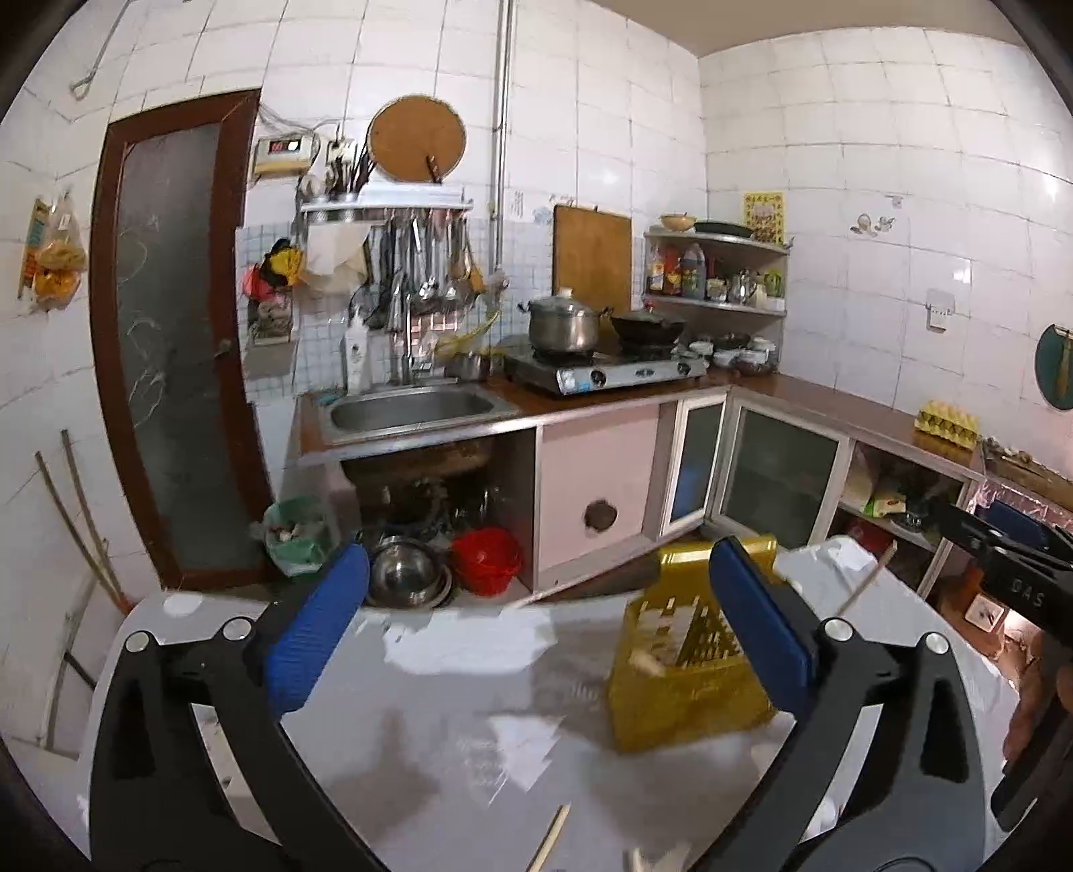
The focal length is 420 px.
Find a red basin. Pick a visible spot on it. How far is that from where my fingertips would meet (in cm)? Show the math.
Where the fingertips would meet: at (535, 535), depth ≈ 13.1 cm
Red basin: at (485, 560), depth ≈ 127.8 cm
Forward = object depth − fingertip depth = 127.8 − 13.1 = 114.7 cm
Right of the fingertips ≈ -16.2 cm
Down from the fingertips ≈ 39.3 cm
Total distance = √(forward² + right² + down²) = √(114.7² + (-16.2)² + 39.3²) = 122.3 cm
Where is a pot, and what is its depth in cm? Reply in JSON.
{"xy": [563, 329], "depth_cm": 127.9}
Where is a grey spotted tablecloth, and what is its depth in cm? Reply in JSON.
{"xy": [436, 711], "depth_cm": 29.4}
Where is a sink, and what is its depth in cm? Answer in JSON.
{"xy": [416, 409], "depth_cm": 113.7}
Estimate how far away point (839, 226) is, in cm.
136.7
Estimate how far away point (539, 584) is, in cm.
131.9
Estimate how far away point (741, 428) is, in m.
1.530
